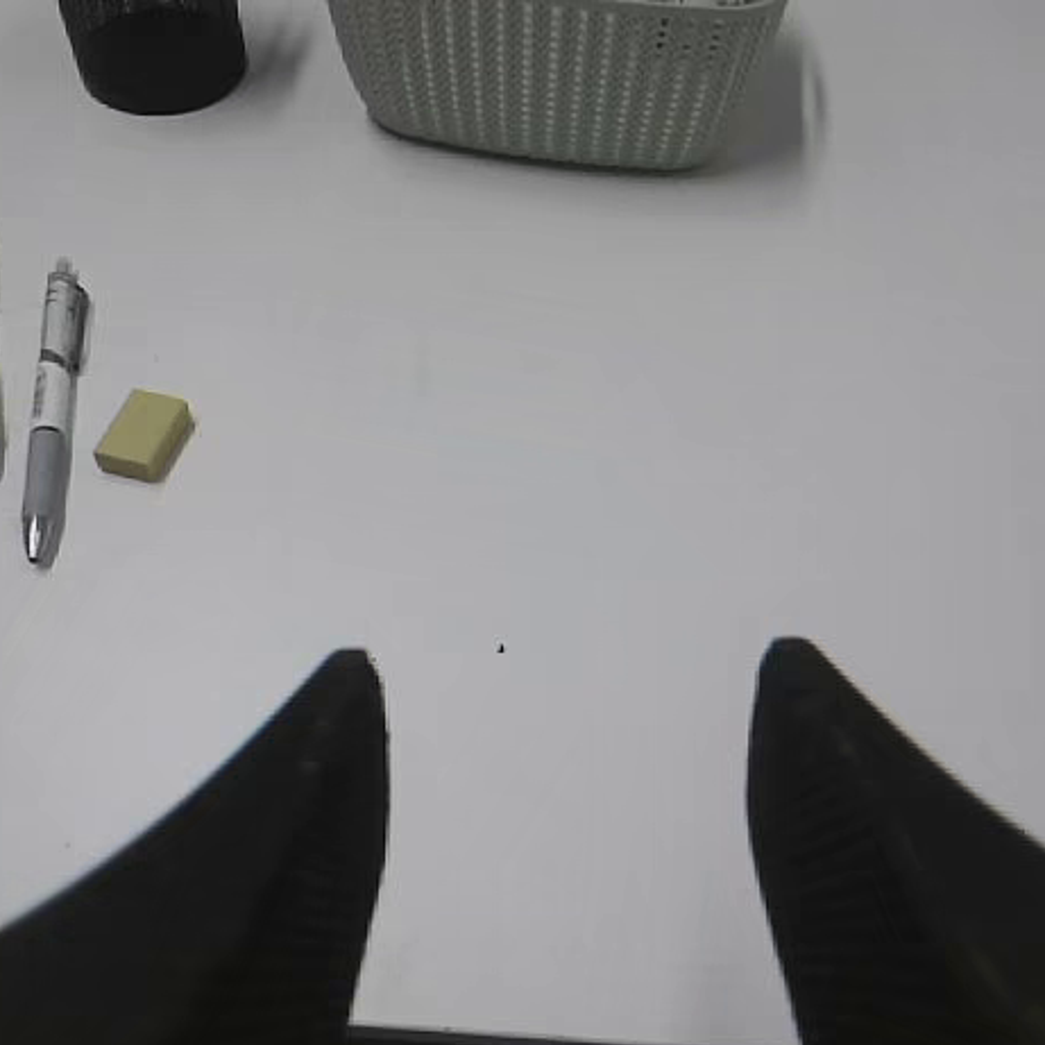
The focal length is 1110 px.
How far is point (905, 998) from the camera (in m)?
0.075
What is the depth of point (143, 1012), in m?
0.060
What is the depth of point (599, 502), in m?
0.395
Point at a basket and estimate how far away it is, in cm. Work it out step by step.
Pixel: (631, 85)
Opposite edges: (357, 85), (744, 85)
Apparent span = 744 - 357 = 387 px
Real span ≈ 16.6 cm
Distance from the camera = focal length × real span / apparent span = 1110 × 16.6 / 387 = 47.6 cm
